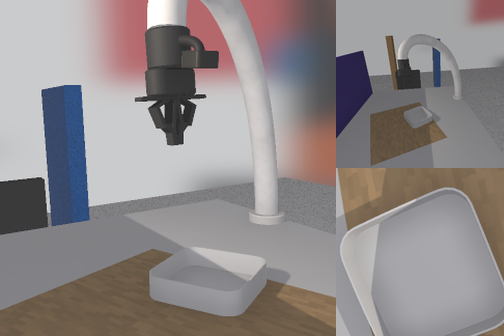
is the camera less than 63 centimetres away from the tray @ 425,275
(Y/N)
Y
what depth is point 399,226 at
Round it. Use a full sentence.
In this image, the depth of point 399,226 is roughly 35 centimetres.
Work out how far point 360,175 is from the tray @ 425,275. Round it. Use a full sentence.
The segment joining point 360,175 and the tray @ 425,275 has a length of 15 centimetres.
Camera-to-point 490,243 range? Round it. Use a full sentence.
Point 490,243 sits 34 centimetres from the camera.
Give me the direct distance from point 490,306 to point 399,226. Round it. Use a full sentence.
The distance from point 490,306 to point 399,226 is 14 centimetres.
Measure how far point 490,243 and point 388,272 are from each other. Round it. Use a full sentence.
The straight-line distance between point 490,243 and point 388,272 is 12 centimetres.
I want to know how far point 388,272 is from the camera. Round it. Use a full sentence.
The scene depth at point 388,272 is 36 centimetres.
